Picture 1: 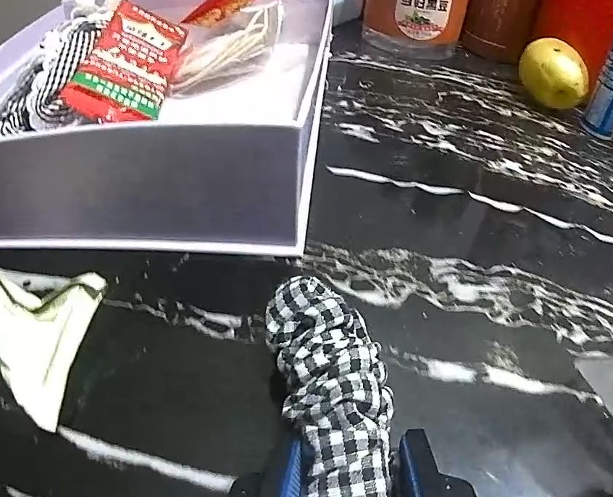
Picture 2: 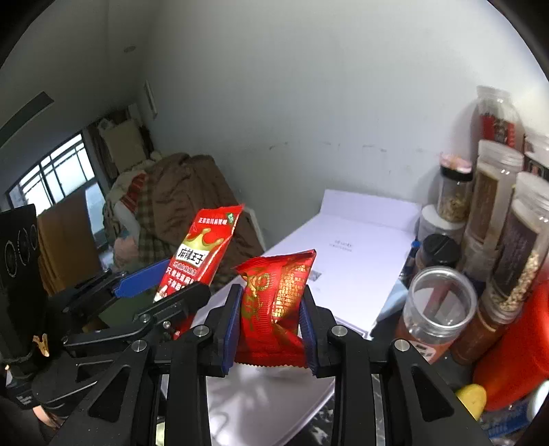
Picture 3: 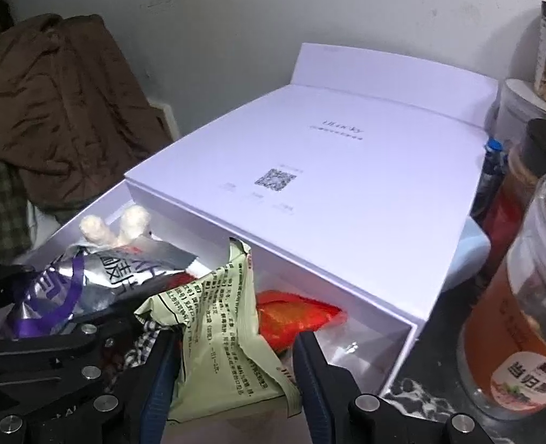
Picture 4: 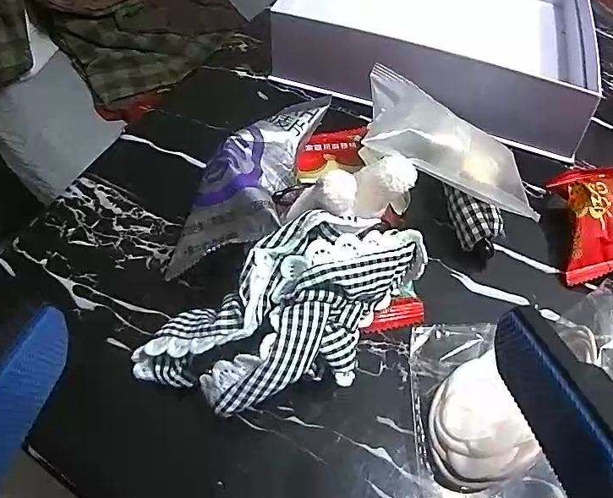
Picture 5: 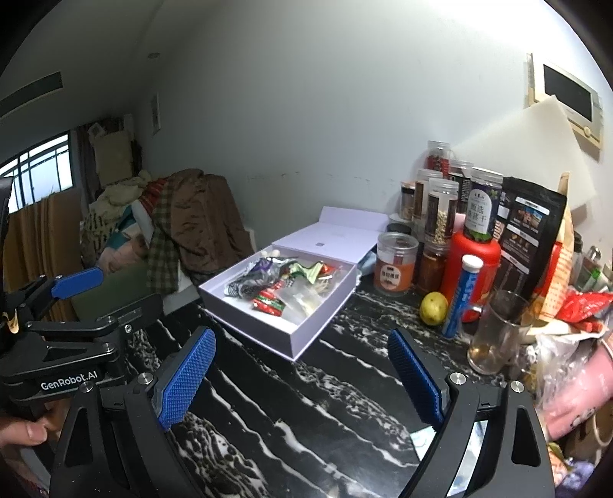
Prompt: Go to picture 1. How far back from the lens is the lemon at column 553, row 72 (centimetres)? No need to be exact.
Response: 26

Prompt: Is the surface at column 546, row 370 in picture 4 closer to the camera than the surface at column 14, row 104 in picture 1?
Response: yes

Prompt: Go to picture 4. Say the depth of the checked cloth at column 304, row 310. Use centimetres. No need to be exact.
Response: 20

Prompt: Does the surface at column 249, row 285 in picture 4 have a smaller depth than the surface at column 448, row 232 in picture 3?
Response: no

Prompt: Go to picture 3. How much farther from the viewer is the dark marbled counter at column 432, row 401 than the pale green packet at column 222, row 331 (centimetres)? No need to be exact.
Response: 4

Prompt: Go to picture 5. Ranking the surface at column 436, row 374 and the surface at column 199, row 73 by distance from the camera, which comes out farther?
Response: surface at column 199, row 73

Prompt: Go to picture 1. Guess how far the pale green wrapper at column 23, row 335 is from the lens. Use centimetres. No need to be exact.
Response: 13

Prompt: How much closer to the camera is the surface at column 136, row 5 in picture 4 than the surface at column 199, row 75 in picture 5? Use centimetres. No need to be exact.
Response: 17

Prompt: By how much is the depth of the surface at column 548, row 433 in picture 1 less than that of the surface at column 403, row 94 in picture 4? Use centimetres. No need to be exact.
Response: 12

